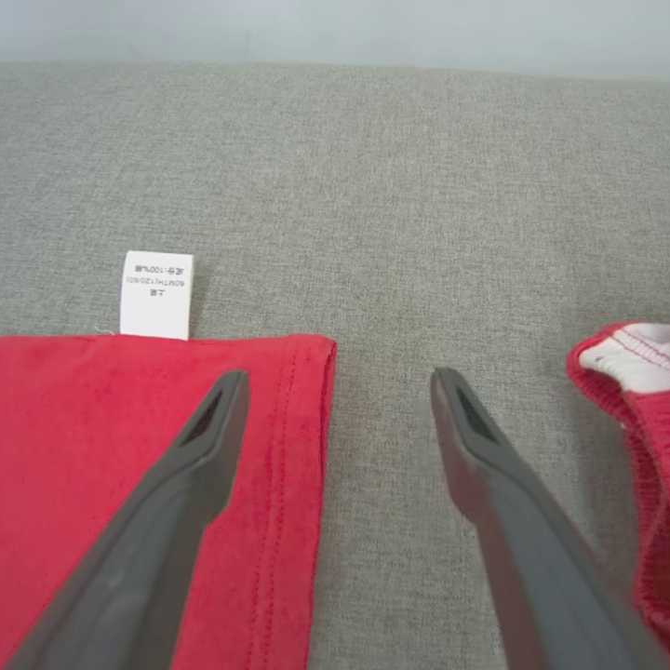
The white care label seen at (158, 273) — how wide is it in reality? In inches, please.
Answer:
1.0
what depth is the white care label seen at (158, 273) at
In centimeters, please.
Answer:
16.8
